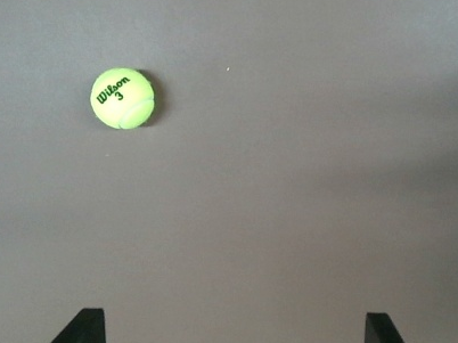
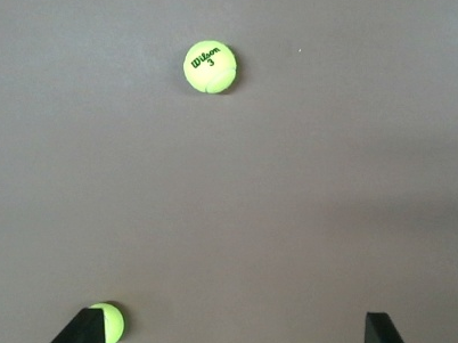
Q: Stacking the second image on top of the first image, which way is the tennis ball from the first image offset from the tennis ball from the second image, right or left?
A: left
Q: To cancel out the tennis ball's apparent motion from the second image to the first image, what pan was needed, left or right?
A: left
